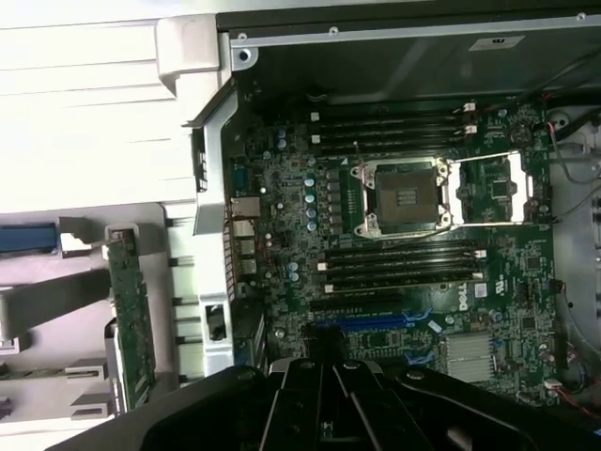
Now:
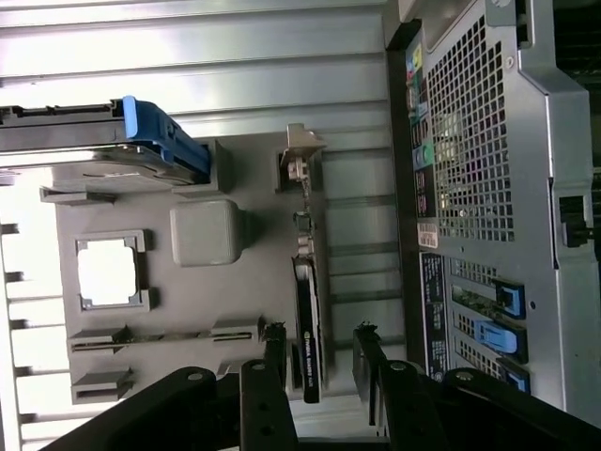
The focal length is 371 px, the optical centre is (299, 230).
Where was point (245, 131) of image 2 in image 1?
[102, 202]
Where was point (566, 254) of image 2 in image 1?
[212, 345]
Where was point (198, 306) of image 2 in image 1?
[64, 347]
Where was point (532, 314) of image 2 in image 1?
hidden
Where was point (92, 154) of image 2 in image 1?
out of view
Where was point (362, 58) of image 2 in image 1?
hidden
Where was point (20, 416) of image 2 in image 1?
out of view
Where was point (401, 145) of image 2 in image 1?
hidden
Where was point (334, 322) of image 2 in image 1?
[179, 360]
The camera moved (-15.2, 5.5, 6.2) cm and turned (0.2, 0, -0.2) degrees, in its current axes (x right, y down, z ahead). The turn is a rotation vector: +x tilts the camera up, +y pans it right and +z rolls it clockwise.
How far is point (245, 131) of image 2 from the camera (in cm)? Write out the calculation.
Match in image 1: (102, 202)
Lens distortion: small
With the camera's turn undone = (102, 202) rotated by (-0.2, 0, 0.2) degrees = (102, 203)
Parallax in x = 102 - 245 = -143 px
Pixels from centre = 102 - 299 = -197 px
Depth = (focal length · move right - pixels from centre · move ahead) / parallax = (371 · (-15.2) - (-197) · 6.2) / (-143) = (-5639.2 - (-1221.4)) / (-143) = -4417.8 / (-143) = 30.9 cm
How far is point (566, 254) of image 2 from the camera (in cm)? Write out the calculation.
Match in image 1: (212, 345)
Lens distortion: small
With the camera's turn undone = (212, 345) rotated by (-0.2, 0, 0.2) degrees = (212, 346)
Parallax in x = 212 - 566 = -354 px
Pixels from centre = 212 - 299 = -87 px
Depth = (focal length · move right - pixels from centre · move ahead) / parallax = (371 · (-15.2) - (-87) · 6.2) / (-354) = (-5639.2 - (-539.4)) / (-354) = -5099.8 / (-354) = 14.4 cm
